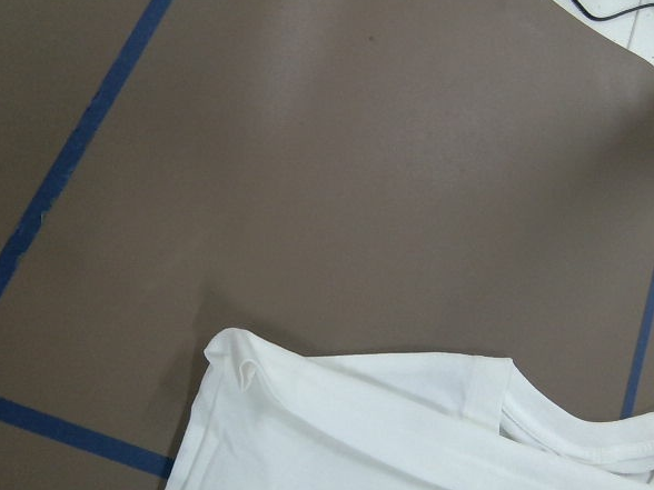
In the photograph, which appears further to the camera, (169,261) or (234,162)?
(234,162)

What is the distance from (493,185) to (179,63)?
0.704 ft

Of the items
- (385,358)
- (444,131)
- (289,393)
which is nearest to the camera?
(289,393)

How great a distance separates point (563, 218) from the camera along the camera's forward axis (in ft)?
1.218

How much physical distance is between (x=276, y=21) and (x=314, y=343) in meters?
0.195

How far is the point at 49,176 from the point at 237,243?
10.1 centimetres

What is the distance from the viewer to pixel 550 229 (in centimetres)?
36.6

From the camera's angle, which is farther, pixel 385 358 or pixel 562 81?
pixel 562 81

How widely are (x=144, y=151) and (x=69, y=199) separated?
4.5 centimetres

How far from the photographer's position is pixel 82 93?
0.271 m

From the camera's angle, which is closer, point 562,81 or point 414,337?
point 414,337

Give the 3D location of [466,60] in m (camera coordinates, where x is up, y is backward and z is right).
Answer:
(0.128, -0.363, 0.097)

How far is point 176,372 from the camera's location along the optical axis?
0.266m

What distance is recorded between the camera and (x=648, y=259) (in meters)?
0.395

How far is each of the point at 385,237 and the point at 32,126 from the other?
202 mm

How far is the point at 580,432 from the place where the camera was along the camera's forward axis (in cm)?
34.7

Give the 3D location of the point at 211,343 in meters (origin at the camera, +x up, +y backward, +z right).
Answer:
(-0.052, -0.269, -0.060)

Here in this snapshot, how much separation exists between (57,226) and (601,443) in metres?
0.365

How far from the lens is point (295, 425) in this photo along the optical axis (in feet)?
0.924

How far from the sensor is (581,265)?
370 millimetres

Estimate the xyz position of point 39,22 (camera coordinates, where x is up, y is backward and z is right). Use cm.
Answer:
(11.7, -26.9, -15.1)

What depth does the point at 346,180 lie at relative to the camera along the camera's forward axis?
0.316m

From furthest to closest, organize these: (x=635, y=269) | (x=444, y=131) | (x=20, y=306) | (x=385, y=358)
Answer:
1. (x=635, y=269)
2. (x=444, y=131)
3. (x=385, y=358)
4. (x=20, y=306)
